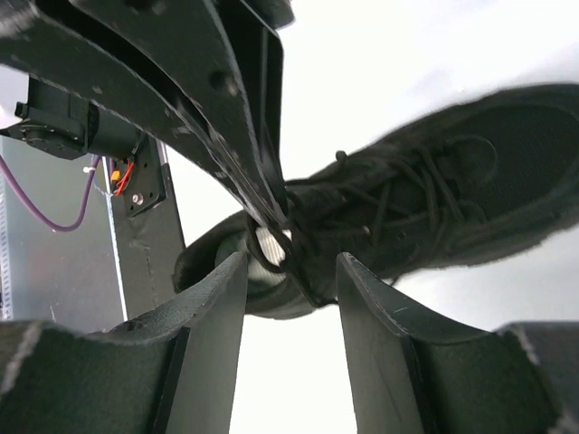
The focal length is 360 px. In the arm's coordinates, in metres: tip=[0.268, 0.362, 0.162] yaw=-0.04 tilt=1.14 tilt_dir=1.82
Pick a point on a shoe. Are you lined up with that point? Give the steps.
Shoe: pixel (471, 184)
Going straight down, the gripper lands at: (332, 262)
Offset right in the picture ≈ 0.066 m
Offset up in the picture ≈ 0.039 m
Picture right, in the arm's axes = (cos(yaw), sin(yaw)) = (cos(-0.04), sin(-0.04)) = (0.999, -0.040)
Picture up, in the arm's axes = (-sin(yaw), cos(yaw)) = (0.040, 0.999)
Move = offset right × picture right + offset up × picture up = 0.066 × (0.999, -0.040) + 0.039 × (0.040, 0.999) = (0.067, 0.036) m
Target = tip + move = (0.268, 0.362) + (0.067, 0.036) = (0.335, 0.398) m
Distance to move = √(0.067² + 0.036²) = 0.076 m
Lined up (within 0.02 m)? 0.076 ≥ 0.02, so no
